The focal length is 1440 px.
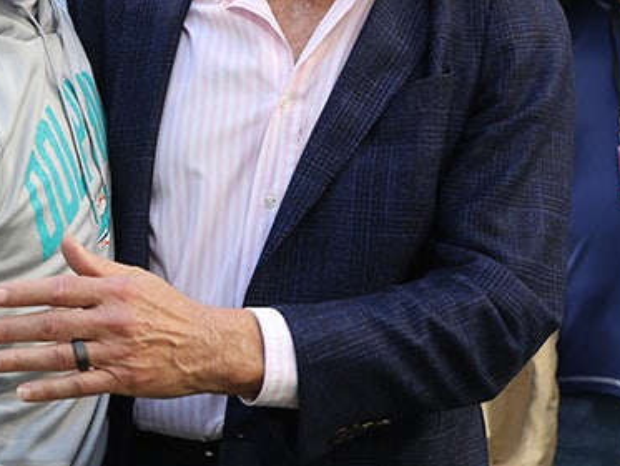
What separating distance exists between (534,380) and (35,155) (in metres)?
1.68

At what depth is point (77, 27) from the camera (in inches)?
83.1

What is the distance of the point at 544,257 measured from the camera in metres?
1.93

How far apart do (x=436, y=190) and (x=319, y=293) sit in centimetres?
21

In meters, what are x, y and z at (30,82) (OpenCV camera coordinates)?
(-0.35, -0.19, 1.79)

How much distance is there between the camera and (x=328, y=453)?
1.90m

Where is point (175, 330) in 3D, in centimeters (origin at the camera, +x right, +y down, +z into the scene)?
(-15, 11, 157)

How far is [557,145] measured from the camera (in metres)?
2.00

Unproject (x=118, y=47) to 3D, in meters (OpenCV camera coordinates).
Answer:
(-0.28, -0.27, 2.05)

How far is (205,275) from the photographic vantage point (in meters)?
1.95

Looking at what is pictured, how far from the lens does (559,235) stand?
1.96 m

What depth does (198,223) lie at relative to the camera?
1.96m

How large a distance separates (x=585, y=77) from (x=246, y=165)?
60.3 inches

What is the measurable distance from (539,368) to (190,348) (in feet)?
5.56

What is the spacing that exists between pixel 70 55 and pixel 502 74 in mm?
587

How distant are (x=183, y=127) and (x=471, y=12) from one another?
1.39 ft

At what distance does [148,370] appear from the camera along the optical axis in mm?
1544

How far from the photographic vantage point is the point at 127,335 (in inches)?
59.8
